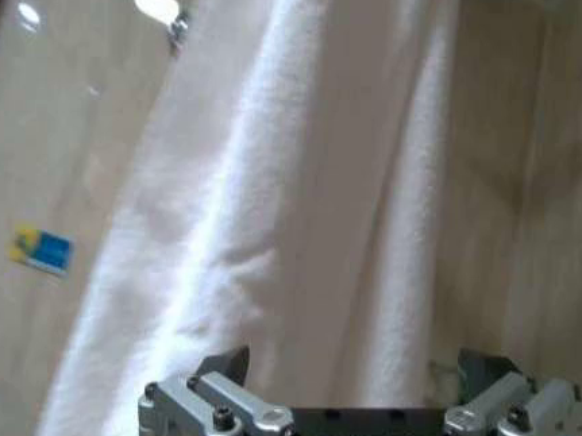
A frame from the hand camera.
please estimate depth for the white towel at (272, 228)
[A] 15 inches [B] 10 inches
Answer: [B] 10 inches
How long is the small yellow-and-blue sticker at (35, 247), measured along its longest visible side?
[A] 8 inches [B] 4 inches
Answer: [B] 4 inches
